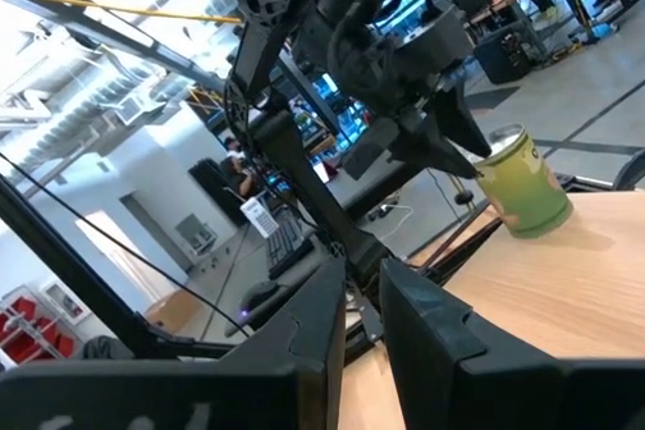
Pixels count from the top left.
Determine the length of the yellow-green can at pixel [522, 179].
1. 42 mm
2. 70 mm
3. 187 mm
4. 114 mm
4.
Looking at the yellow-green can at pixel [522, 179], how wide is it?
1. 111 mm
2. 196 mm
3. 63 mm
4. 347 mm
3.
